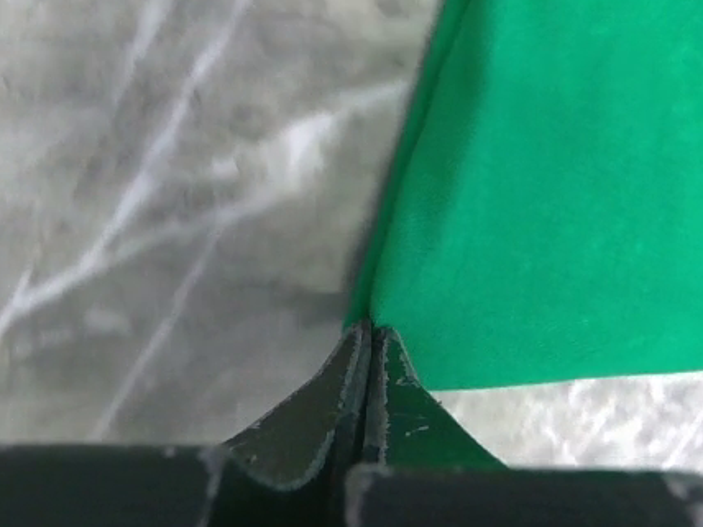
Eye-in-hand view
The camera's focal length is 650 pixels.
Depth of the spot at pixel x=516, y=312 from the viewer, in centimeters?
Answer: 18.3 centimeters
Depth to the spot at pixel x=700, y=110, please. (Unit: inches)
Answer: 7.7 inches
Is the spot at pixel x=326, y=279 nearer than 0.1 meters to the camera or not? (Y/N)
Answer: N
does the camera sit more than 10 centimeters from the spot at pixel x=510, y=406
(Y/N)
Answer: Y
